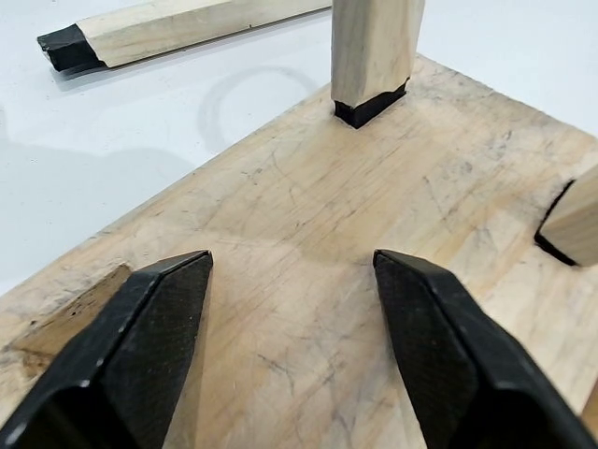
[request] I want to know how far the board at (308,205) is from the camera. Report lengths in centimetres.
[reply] About 11.8 cm.
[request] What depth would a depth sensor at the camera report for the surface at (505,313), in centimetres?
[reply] About 9.7 cm.
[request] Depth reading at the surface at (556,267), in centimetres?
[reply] About 10.4 cm.
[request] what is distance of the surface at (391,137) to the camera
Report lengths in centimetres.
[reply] About 13.3 cm.
